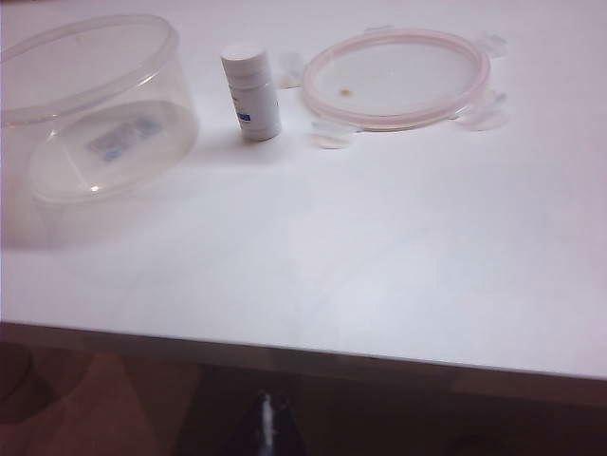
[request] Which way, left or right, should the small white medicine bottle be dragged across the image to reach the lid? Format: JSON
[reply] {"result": "right"}
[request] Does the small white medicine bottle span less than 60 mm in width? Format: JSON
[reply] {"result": true}
